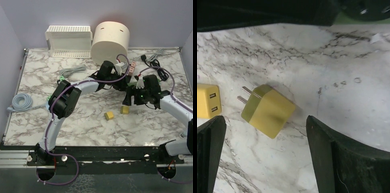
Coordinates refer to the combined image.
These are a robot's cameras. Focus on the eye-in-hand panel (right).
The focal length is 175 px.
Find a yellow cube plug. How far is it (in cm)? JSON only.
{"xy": [267, 110], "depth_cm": 17.4}
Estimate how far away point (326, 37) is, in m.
0.159
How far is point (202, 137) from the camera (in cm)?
10.2
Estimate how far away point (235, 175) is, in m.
0.260
